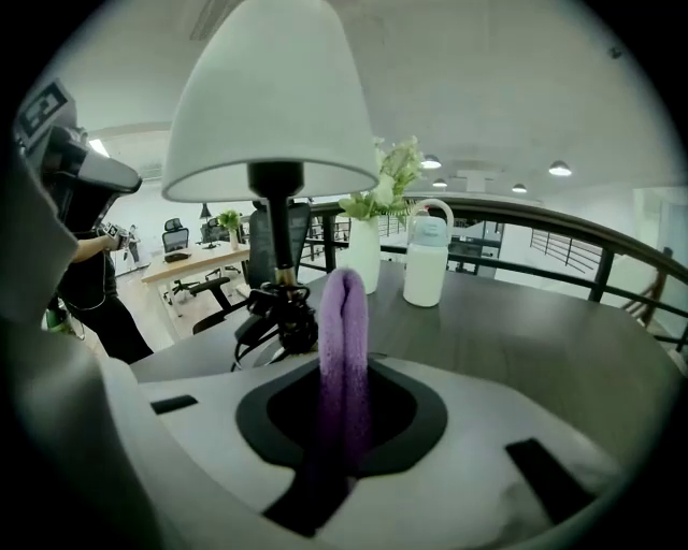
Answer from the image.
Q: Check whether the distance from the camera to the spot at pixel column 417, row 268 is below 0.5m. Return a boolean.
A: True
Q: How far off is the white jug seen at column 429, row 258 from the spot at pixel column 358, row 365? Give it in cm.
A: Around 28.2cm, point to point.
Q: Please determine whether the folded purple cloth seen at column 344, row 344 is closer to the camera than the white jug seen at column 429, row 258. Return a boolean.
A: True
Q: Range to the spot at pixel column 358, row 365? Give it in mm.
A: I'd say 78mm.
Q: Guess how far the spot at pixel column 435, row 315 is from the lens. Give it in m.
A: Approximately 0.296m.
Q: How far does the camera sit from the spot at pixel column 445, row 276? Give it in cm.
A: Estimated at 49.0cm.
